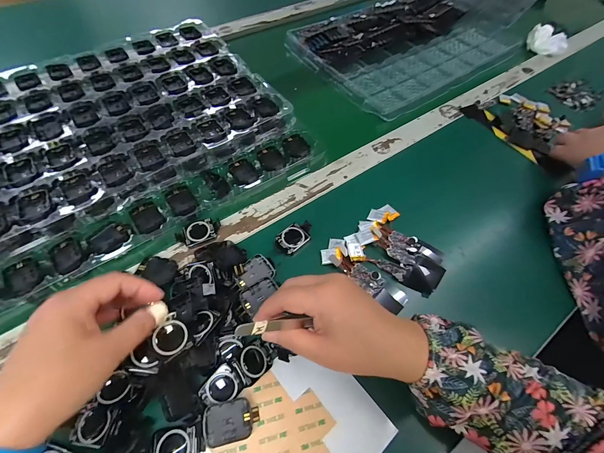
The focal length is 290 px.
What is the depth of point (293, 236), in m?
0.367
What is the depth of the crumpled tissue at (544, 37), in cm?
65.5
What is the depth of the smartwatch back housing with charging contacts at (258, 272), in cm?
32.9
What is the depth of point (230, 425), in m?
0.262
